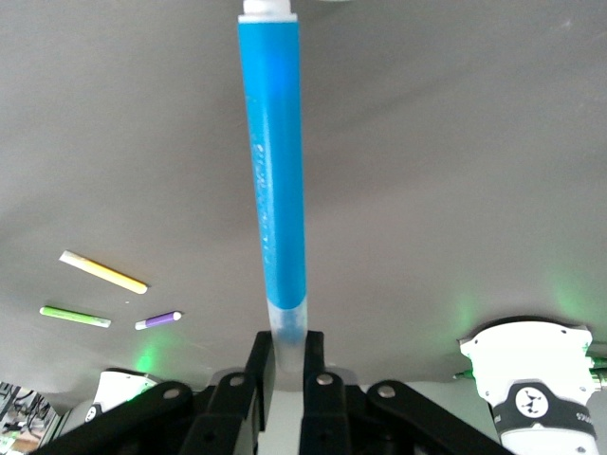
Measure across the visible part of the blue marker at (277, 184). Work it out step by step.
True size ≈ 1.5 cm
Edges: (255, 185), (303, 184)
Size in the image = √((303 − 255)² + (185 − 184)²) = 48 px
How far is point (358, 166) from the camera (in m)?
0.355
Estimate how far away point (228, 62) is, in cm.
28.6
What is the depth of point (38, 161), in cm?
39.9
